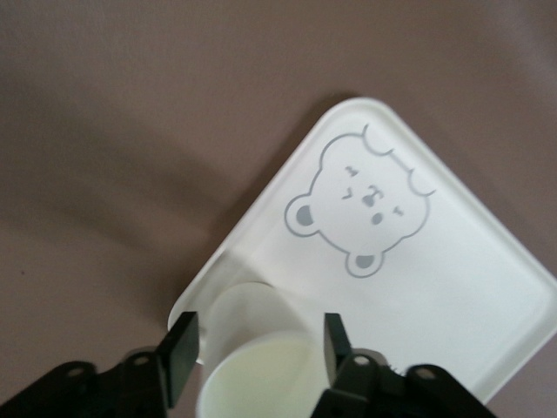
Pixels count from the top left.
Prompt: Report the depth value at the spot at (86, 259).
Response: 0.220 meters

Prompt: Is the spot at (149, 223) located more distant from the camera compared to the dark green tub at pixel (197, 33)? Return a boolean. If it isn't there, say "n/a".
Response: n/a

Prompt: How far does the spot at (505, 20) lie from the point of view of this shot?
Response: 0.229 meters

